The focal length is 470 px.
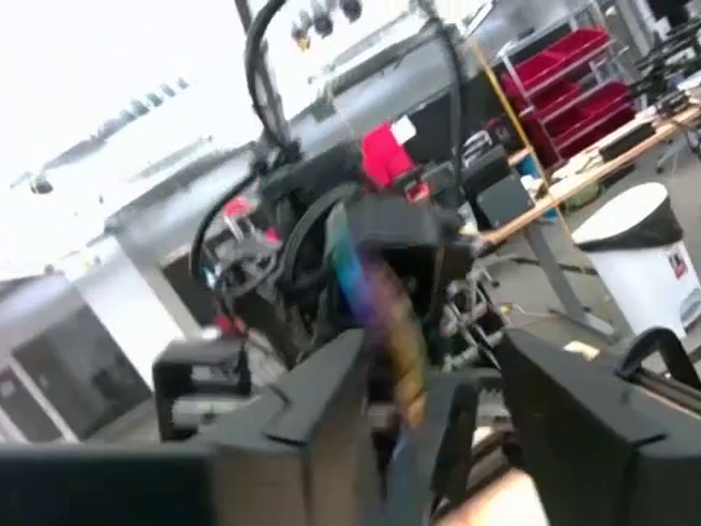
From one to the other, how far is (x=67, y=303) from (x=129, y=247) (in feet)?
2.440

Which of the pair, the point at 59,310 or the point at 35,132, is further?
the point at 59,310

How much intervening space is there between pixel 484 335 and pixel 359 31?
3.528 m

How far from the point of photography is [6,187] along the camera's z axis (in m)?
4.045

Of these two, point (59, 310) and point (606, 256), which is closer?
point (606, 256)

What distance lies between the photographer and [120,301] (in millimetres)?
4772

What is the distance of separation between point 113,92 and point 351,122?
2230mm

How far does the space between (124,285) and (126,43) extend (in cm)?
234.7

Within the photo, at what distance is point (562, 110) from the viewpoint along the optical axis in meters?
4.429

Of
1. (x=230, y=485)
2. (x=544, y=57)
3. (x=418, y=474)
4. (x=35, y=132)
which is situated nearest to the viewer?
(x=230, y=485)

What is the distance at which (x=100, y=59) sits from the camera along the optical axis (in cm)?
335.5

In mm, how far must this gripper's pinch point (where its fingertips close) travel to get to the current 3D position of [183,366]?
123

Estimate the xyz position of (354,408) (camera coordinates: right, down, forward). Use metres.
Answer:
(0.001, 0.027, 0.087)

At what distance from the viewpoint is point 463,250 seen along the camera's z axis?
19.4cm

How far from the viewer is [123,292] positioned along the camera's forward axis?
15.661ft

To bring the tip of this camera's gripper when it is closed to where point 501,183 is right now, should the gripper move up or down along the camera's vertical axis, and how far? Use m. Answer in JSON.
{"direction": "up", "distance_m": 0.406}

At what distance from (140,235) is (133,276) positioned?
1.337 feet

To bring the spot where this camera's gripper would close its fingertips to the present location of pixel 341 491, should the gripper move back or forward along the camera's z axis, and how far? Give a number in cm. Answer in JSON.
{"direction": "back", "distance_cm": 2.9}

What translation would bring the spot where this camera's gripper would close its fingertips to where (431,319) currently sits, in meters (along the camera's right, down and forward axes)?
(0.017, 0.005, 0.099)

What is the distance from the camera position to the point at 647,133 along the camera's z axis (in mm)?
2207

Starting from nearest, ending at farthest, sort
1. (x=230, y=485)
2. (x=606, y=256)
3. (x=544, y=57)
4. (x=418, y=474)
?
(x=230, y=485) < (x=418, y=474) < (x=606, y=256) < (x=544, y=57)

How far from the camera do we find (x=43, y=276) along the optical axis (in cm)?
457.1

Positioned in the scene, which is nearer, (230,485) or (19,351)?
(230,485)

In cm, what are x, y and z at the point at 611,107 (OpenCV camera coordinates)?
(251.4, -149.9, 435.6)

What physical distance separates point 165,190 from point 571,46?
13.878 feet

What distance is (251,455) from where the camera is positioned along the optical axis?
43mm

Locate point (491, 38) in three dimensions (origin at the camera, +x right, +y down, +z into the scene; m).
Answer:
(1.394, -2.209, 4.558)
